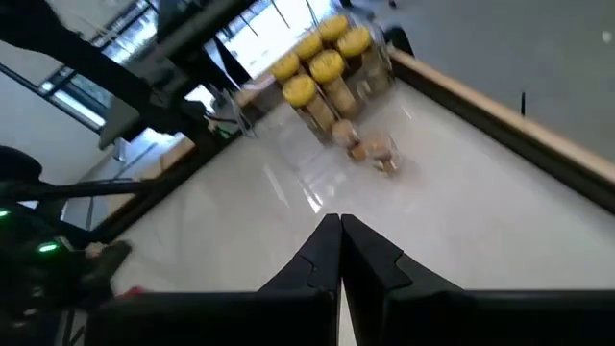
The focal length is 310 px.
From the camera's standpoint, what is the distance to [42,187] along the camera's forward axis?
0.60 metres

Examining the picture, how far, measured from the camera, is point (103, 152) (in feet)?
10.23

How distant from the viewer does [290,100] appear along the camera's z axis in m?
0.46

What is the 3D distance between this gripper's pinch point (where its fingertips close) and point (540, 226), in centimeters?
29.9

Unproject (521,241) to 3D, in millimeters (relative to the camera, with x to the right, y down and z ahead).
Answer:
(210, 68, 312)

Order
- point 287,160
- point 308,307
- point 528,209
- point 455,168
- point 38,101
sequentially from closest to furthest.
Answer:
point 308,307, point 528,209, point 455,168, point 287,160, point 38,101

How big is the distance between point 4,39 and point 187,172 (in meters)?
0.36

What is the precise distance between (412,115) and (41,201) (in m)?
0.70

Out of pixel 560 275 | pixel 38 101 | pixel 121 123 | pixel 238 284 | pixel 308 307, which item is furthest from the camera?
pixel 38 101

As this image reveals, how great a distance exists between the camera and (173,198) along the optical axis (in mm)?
689

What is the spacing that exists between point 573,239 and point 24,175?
7.232 feet

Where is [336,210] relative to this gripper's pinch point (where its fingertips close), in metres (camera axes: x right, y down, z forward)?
(0.024, 0.033, 0.340)

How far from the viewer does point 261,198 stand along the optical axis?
54.2 cm

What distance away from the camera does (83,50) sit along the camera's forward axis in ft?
1.56

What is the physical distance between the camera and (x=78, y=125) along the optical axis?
9.527 feet

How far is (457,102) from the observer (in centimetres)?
43.2

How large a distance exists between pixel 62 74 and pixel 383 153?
10.853ft

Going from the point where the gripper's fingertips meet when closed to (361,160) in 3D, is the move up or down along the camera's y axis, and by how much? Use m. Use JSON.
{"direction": "up", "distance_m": 0.040}

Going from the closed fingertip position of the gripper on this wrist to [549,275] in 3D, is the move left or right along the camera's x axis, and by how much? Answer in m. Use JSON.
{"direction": "right", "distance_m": 0.208}

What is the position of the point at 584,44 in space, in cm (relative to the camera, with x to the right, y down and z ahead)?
(118.4, -56.3, 134.9)

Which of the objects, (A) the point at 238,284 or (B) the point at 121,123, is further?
(B) the point at 121,123

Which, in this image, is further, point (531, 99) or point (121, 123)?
point (531, 99)

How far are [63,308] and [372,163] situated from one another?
40.7 centimetres

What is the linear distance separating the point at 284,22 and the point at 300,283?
10.597ft

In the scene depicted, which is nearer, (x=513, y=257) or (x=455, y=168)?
(x=513, y=257)

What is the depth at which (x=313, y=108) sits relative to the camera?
46.8 cm

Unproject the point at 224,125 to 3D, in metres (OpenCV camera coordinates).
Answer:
(-0.199, -0.109, 0.703)
